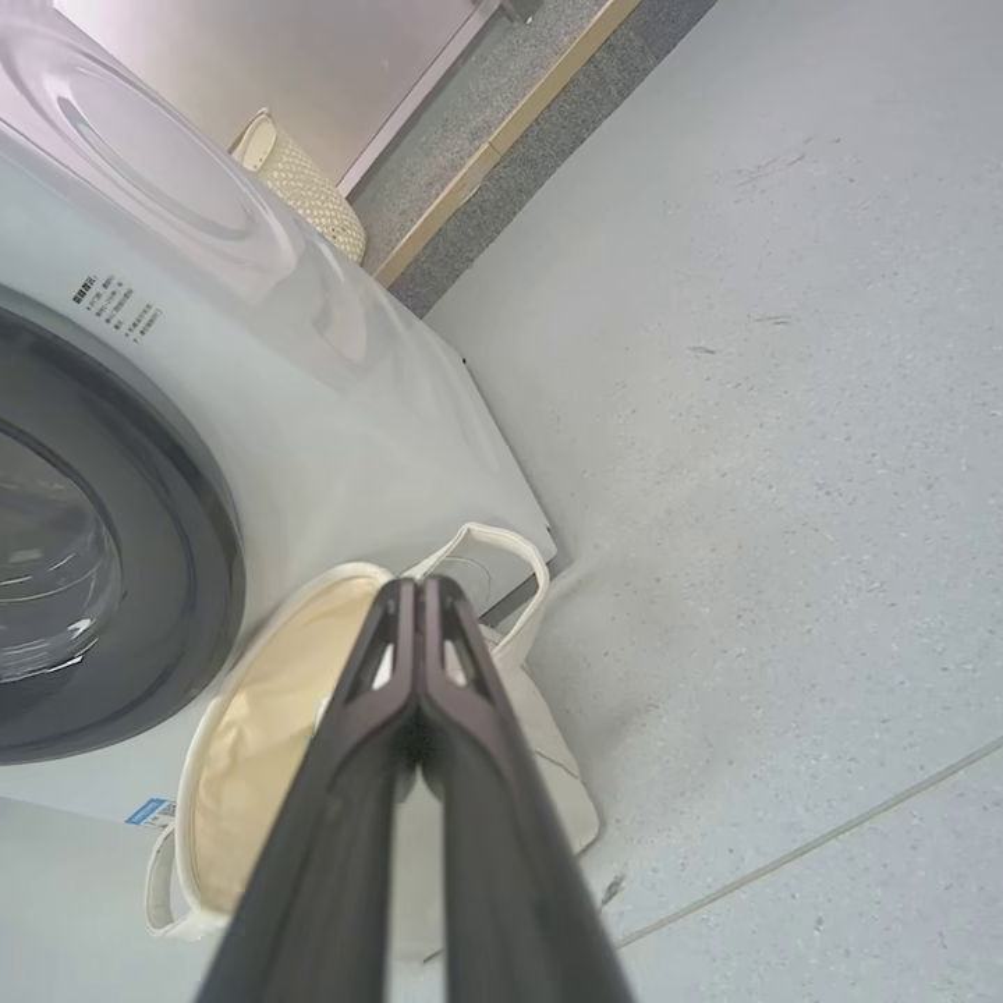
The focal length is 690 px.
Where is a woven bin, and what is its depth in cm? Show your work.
Pixel: (307, 176)
Edge pixels: (243, 126), (366, 233)
Span in the image = √((366 − 243)² + (233 − 126)²) = 163 px
Actual span ≈ 24.1 cm
Depth = focal length × actual span ÷ span in the image = 690 × 24.1 ÷ 163 = 102.0 cm
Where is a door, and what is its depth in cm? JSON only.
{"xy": [174, 528], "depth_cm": 50.5}
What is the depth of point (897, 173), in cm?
61.7
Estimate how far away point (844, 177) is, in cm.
65.9
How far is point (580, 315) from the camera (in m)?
0.869
